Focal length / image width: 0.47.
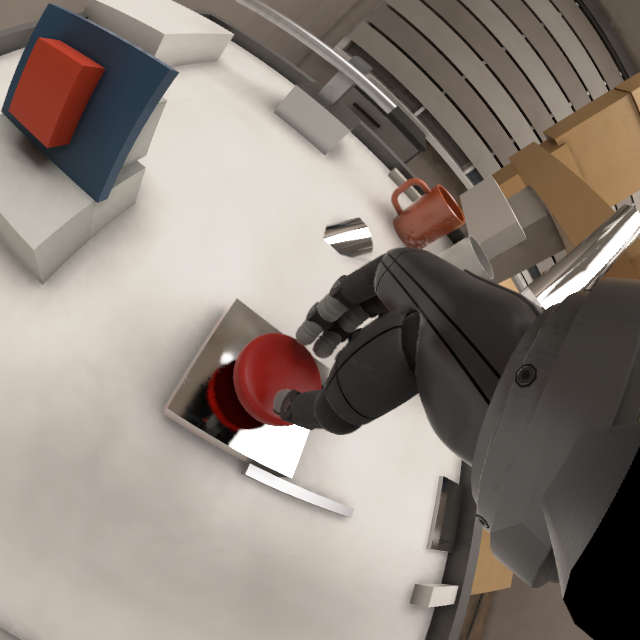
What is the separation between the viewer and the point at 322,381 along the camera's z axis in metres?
0.22

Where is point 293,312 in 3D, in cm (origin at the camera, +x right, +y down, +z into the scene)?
(-2.3, -0.7, 26.1)

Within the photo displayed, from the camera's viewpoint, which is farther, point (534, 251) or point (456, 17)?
point (456, 17)

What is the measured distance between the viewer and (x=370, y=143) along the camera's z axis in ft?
1.84

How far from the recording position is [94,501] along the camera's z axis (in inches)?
4.40

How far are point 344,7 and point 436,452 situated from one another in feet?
9.49

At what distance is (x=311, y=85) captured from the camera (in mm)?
387

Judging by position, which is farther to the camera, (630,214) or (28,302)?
(630,214)

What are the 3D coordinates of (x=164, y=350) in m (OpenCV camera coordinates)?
(-0.102, 0.020, 0.177)

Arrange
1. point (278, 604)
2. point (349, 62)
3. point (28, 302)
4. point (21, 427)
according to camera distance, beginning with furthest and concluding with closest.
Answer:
1. point (349, 62)
2. point (278, 604)
3. point (28, 302)
4. point (21, 427)

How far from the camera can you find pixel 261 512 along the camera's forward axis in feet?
0.57

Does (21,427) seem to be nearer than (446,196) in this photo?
Yes

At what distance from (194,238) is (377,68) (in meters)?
2.74

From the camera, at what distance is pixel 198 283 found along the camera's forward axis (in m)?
0.21

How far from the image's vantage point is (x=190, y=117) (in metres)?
0.27

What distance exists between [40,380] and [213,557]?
15.0 centimetres

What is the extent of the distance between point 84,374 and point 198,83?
0.40 metres

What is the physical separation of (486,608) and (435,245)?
314.0 centimetres

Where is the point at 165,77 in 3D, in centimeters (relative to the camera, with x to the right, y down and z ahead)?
(-7.8, -12.2, 10.2)

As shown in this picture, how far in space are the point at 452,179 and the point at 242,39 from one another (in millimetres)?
2591

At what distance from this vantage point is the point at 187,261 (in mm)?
212

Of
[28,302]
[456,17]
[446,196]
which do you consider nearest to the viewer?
[28,302]

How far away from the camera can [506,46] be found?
1.32 m
